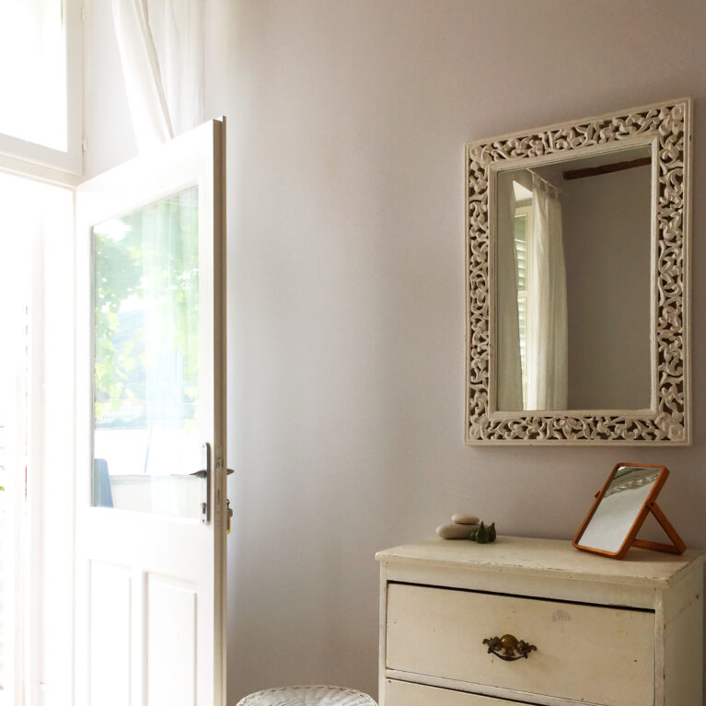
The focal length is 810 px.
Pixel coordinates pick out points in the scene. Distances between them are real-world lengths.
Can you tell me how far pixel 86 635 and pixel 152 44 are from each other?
1928 millimetres

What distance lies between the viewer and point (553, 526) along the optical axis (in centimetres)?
198

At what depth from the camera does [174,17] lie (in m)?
2.69

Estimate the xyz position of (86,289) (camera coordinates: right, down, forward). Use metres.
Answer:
(-0.90, -0.22, 2.76)

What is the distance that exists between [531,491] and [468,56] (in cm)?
116

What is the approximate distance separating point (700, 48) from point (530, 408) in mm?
912

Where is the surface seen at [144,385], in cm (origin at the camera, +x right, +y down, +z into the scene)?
(-64, 10, 249)

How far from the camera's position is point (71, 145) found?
2916mm

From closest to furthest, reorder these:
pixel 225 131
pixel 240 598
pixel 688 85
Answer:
pixel 688 85
pixel 225 131
pixel 240 598

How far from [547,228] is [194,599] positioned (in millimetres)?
1336

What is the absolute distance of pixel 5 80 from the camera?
275 centimetres

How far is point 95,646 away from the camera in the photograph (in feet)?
8.54

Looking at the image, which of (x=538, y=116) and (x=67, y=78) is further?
(x=67, y=78)

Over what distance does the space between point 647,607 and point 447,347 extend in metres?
0.91

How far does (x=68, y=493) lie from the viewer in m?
2.88

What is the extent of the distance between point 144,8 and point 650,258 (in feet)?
5.91

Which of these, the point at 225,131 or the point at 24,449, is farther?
the point at 24,449

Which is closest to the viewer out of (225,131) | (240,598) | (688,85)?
(688,85)

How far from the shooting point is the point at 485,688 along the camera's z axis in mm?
1608

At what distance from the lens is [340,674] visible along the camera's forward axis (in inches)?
92.2

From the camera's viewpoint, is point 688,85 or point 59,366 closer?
point 688,85

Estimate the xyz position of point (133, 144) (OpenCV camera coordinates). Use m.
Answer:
(-0.78, -0.74, 2.89)

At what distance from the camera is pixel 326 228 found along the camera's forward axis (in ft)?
8.00
